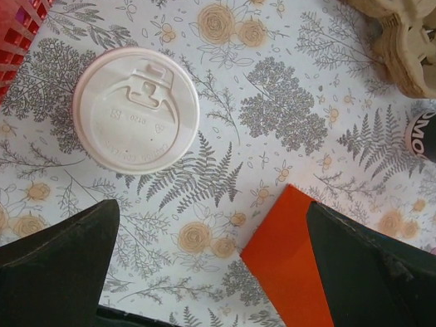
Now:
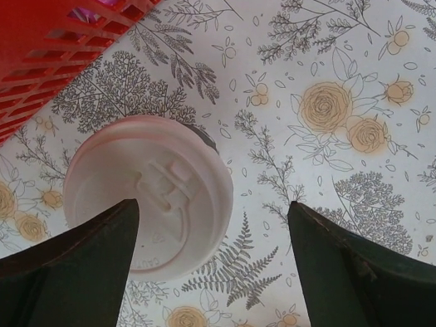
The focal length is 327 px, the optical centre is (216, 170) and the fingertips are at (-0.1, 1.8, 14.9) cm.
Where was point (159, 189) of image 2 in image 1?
[145, 93]
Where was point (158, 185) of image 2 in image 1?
[143, 90]
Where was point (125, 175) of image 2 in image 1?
[119, 93]
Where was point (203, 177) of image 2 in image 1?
[172, 68]
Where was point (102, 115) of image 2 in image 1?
[51, 99]
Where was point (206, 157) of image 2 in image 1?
[166, 58]
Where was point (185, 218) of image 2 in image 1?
[172, 104]
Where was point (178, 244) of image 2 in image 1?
[175, 125]
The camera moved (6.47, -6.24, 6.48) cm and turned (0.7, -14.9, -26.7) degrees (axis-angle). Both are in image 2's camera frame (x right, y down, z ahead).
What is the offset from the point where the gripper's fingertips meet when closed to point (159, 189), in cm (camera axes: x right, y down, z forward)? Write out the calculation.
Same point in image 1: (145, 93)
Lens distortion: small
Without the rotation = (145, 93) rotated by (-0.7, 14.9, 26.7) degrees = (269, 94)
Shift in x = 269 - 159 = 110 px
Pixels from centre = 269 - 216 = 53 px
Depth = (focal length * move right - pixels from centre * move ahead) / shift = (327 * 6.47 - 53 * 6.48) / 110 = (2115.69 - 343.44) / 110 = 1772.25 / 110 = 16.1 cm
Right of the camera = (x - centre x) * depth / focal length = (159 - 216) * 16.1 / 327 = -2.8 cm
Down from the camera = (y - centre y) * depth / focal length = (189 - 170) * 16.1 / 327 = 0.9 cm
Offset = (right, down, depth) - fingertips = (-2.8, 0.9, 16.1) - (-0.1, 1.8, 14.9) = (-2.7, -0.9, 1.2) cm
Would the fingertips close on that exact spot? maybe
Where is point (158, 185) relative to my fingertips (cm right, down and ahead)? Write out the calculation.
Same point in image 1: (143, 90)
Lens distortion: small
Without the rotation = (143, 90) rotated by (-0.7, 14.9, 26.7) degrees = (268, 90)
Shift in x = 268 - 158 = 110 px
Pixels from centre = 268 - 216 = 52 px
Depth = (focal length * move right - pixels from centre * move ahead) / shift = (327 * 6.47 - 52 * 6.48) / 110 = (2115.69 - 336.96) / 110 = 1778.73 / 110 = 16.2 cm
Right of the camera = (x - centre x) * depth / focal length = (158 - 216) * 16.2 / 327 = -2.9 cm
Down from the camera = (y - centre y) * depth / focal length = (185 - 170) * 16.2 / 327 = 0.7 cm
Offset = (right, down, depth) - fingertips = (-2.9, 0.7, 16.2) - (-0.1, 1.8, 14.9) = (-2.8, -1.1, 1.3) cm
Would the fingertips close on that exact spot? no
